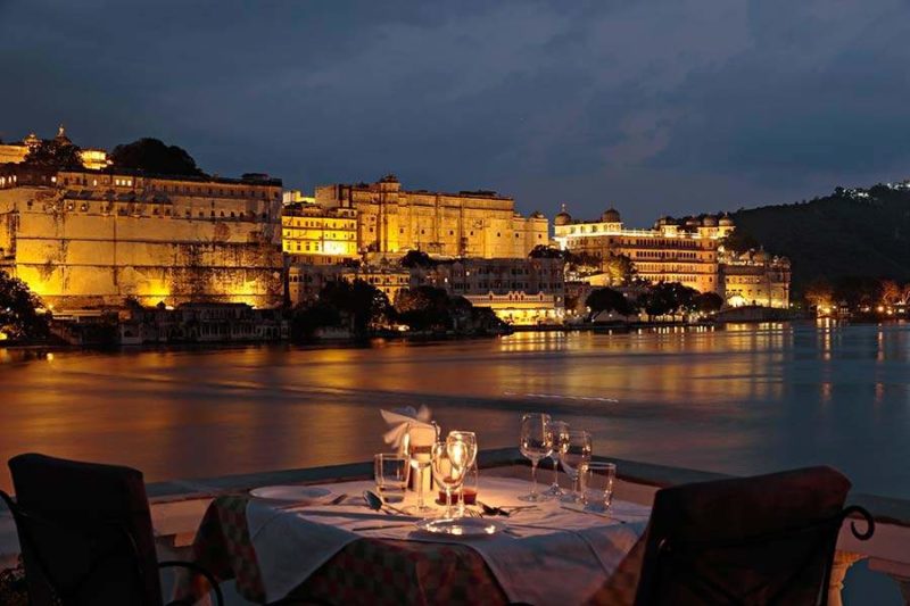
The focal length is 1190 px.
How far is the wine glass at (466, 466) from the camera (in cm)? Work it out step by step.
Edge pixels: (461, 430), (461, 515)
Real size across the view: about 24.6 cm
Apparent size = 515 - 430 = 85 px
Depth = focal length * real size / apparent size = 1190 * 24.6 / 85 = 344.4 cm
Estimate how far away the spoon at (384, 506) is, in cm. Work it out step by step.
Edge pixels: (367, 490), (406, 515)
Real size across the view: about 14.2 cm
Apparent size = sqrt((406 - 367)^2 + (515 - 490)^2) = 46 px
Depth = focal length * real size / apparent size = 1190 * 14.2 / 46 = 367.3 cm
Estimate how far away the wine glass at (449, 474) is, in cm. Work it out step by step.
Edge pixels: (450, 439), (455, 518)
Real size across the view: about 23.0 cm
Apparent size = sqrt((455 - 450)^2 + (518 - 439)^2) = 79 px
Depth = focal length * real size / apparent size = 1190 * 23.0 / 79 = 346.5 cm
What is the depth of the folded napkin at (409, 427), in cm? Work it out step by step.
Edge pixels: (382, 436), (436, 431)
Real size across the view: about 18.3 cm
Apparent size = sqrt((436 - 382)^2 + (436 - 431)^2) = 54 px
Depth = focal length * real size / apparent size = 1190 * 18.3 / 54 = 403.3 cm
